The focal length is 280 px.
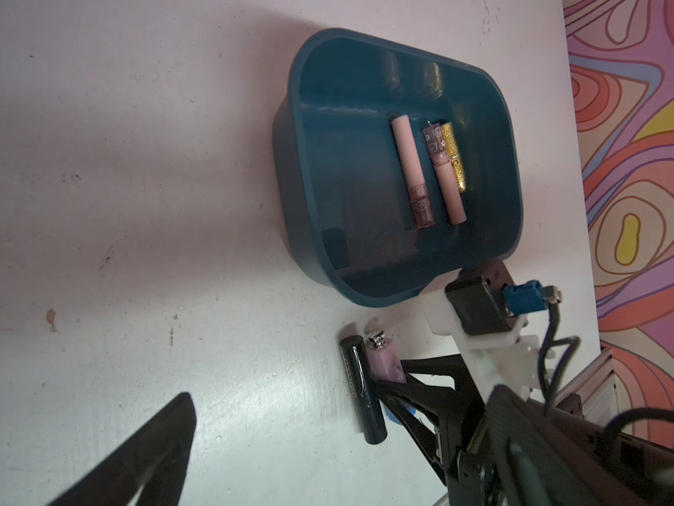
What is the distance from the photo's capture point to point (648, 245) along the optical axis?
1.770 feet

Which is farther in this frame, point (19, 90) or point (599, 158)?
point (599, 158)

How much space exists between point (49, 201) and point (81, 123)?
0.043 m

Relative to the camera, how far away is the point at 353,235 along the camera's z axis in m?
0.247

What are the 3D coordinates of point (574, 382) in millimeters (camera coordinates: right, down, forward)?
(397, 202, 485)

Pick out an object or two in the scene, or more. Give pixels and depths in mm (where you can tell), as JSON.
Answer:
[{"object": "teal storage box", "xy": [301, 220]}, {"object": "pink-to-blue lipstick", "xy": [385, 363], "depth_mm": 239}, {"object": "black lipstick tube", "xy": [362, 395], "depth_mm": 232}]

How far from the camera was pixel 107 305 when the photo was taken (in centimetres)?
15.3

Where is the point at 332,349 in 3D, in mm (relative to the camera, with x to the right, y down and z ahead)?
(-4, 73, 232)

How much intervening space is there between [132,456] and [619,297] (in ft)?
2.608

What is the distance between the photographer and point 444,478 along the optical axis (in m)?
0.201

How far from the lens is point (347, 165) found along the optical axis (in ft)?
0.810

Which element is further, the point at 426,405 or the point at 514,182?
the point at 514,182

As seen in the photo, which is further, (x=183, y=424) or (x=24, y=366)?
(x=24, y=366)

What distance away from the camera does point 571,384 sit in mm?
478

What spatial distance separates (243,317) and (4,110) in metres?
0.158

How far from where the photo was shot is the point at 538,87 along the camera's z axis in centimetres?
48.2

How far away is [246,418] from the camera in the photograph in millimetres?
192

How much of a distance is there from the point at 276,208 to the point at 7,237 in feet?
0.463
